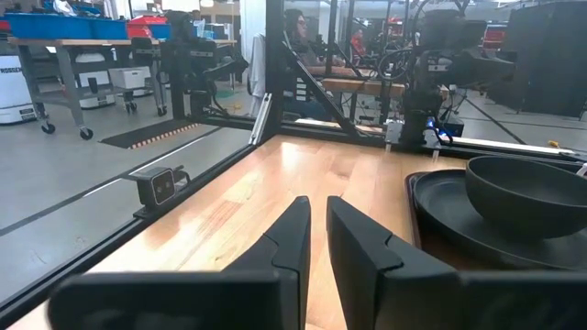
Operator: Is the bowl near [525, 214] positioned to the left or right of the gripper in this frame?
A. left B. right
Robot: B
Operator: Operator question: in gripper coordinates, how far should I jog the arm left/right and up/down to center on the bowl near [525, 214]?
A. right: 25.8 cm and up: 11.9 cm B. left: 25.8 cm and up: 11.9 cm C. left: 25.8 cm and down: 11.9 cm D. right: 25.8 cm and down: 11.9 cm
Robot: D
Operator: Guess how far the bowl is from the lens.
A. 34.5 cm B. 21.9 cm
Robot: A
